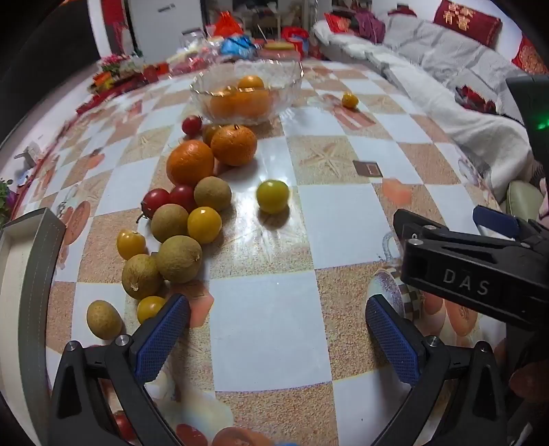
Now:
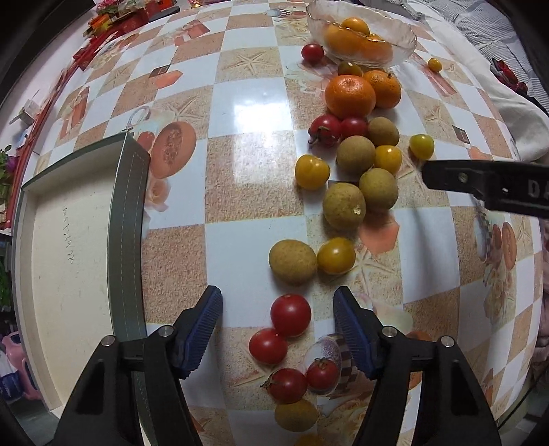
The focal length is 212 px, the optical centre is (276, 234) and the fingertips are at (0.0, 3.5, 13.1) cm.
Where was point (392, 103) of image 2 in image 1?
[244, 158]
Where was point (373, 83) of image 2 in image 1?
[212, 144]
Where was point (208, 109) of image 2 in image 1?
[102, 191]
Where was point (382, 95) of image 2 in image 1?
[224, 153]
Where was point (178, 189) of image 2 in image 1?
[71, 254]
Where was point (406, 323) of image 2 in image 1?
[222, 415]
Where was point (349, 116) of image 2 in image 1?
[179, 185]
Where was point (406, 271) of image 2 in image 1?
[219, 354]
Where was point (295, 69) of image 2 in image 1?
[173, 145]
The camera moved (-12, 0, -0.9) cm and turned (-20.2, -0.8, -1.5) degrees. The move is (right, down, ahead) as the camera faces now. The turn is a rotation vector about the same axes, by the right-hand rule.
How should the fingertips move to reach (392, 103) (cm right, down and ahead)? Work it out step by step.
Same point in image 1: (244, 158)
Lens distortion: too large to triangulate
Depth by eye ≈ 13.0 cm
Right of the camera ≈ 9.5 cm
Down from the camera ≈ -10.8 cm
From the fingertips = (right, down, depth) - fingertips = (9.5, -10.8, 13.0) - (0.0, 3.5, 13.1) = (9.5, -14.3, -0.1) cm
Between the fingers? no
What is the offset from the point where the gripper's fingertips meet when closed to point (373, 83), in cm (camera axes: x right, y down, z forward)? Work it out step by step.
Same point in image 1: (212, 144)
Lens distortion: too large to triangulate
Depth by eye ≈ 12.3 cm
Right of the camera ≈ 7.6 cm
Down from the camera ≈ -11.9 cm
From the fingertips = (right, down, depth) - fingertips = (7.6, -11.9, 12.3) - (0.0, 3.5, 13.1) = (7.6, -15.4, -0.8) cm
Between the fingers? no
